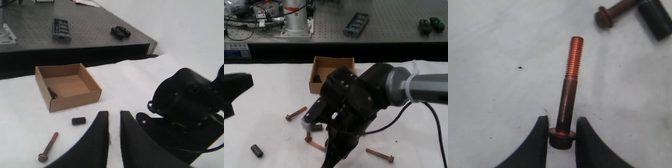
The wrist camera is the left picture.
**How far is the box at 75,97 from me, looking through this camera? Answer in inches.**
~18.5 inches

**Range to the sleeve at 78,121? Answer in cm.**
~44.0 centimetres

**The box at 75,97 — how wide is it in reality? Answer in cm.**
~15.8 centimetres

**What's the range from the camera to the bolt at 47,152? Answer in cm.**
~36.0 centimetres

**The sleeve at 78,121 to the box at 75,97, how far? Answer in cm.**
~6.5 centimetres

